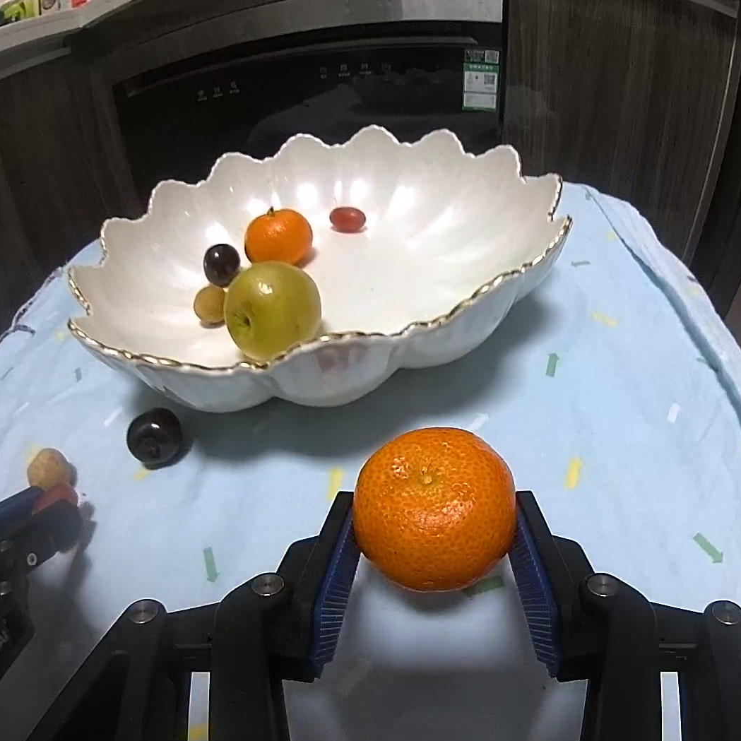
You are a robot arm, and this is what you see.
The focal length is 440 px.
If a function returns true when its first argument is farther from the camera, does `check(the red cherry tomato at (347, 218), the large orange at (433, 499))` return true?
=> Yes
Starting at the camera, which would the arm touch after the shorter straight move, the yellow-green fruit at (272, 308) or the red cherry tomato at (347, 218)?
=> The yellow-green fruit
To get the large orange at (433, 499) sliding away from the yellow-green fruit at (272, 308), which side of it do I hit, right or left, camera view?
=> Left
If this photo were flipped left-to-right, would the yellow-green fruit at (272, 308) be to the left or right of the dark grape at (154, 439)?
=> Left
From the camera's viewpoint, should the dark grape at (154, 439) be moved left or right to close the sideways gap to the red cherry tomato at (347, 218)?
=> Right
